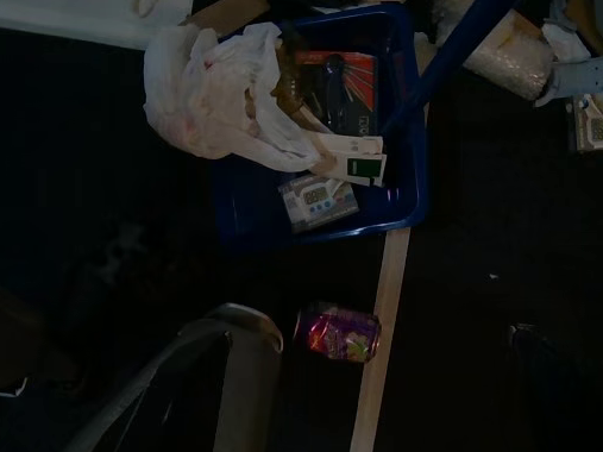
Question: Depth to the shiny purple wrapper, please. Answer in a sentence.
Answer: It's roughly 23 inches from the lens.

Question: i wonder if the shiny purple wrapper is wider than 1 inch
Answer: Yes.

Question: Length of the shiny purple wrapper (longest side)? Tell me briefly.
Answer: Looks like 4 inches.

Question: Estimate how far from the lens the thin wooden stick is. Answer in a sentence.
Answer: That's 25 inches.

